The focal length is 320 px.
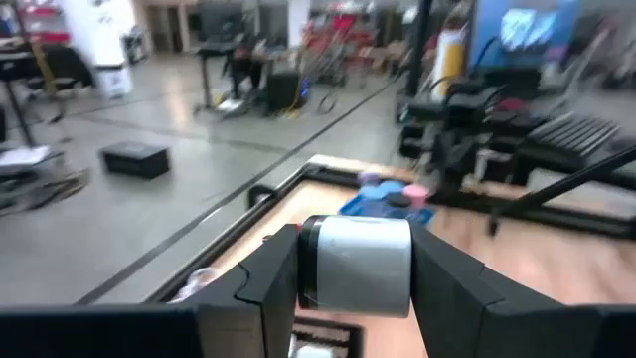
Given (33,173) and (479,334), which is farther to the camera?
(33,173)

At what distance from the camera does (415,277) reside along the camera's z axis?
89 millimetres

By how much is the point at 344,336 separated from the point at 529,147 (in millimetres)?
768

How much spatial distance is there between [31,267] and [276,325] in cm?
219.4

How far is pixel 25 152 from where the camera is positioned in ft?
8.648

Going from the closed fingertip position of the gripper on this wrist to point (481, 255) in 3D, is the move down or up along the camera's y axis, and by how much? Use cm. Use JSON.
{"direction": "down", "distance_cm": 10.9}

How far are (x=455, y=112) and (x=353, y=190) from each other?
0.296 metres

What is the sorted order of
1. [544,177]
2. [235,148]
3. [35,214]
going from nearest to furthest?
[544,177] → [35,214] → [235,148]

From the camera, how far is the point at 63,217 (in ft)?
6.645

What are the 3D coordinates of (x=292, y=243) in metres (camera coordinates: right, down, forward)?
(-0.008, 0.017, 0.089)

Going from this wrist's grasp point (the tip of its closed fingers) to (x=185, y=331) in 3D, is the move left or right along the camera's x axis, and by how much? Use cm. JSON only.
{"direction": "left", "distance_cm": 2.5}

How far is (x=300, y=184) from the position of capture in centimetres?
78.8

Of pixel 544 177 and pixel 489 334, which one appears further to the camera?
pixel 544 177

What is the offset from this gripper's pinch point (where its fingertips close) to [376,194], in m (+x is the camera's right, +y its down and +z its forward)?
(0.088, 0.003, 0.460)

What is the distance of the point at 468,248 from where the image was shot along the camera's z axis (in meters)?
0.577

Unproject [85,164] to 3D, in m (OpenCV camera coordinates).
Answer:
(-1.991, -0.146, 2.701)

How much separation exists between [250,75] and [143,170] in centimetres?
177.2

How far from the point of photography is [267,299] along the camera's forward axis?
63mm

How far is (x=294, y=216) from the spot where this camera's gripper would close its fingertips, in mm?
559

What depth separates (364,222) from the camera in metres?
0.098

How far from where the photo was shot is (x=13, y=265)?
5.418 feet

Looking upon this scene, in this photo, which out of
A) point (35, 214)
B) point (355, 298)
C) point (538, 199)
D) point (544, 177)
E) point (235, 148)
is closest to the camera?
point (355, 298)

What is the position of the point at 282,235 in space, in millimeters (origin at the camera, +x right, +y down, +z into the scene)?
(-11, 16, 96)

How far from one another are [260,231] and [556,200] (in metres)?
0.647

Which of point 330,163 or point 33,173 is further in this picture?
point 33,173

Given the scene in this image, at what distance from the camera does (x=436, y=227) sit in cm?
63.5

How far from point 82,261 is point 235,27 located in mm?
2643
